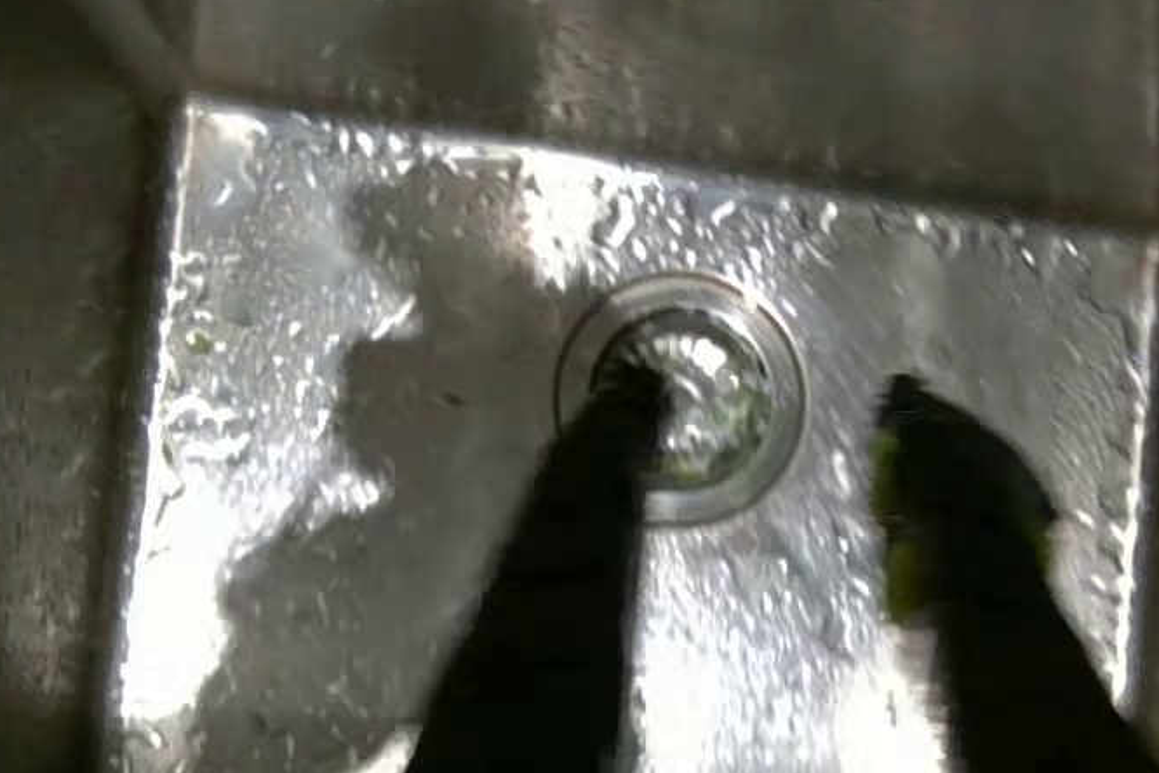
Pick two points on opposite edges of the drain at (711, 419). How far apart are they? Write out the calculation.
Actual size ≈ 11.3 cm
Endpoints: (605, 299), (769, 485)
Size in the image = √((769 - 605)² + (485 - 299)²) = 248 px
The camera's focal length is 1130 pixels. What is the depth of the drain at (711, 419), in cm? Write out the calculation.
Depth = focal length · actual size / size in the image = 1130 · 11.3 / 248 = 51.5 cm
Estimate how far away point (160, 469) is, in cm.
47.7
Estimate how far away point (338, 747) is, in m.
0.49
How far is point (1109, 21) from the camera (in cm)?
35.8
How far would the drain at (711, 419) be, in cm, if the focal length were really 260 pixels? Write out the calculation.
Depth = focal length · actual size / size in the image = 260 · 11.3 / 248 = 11.8 cm
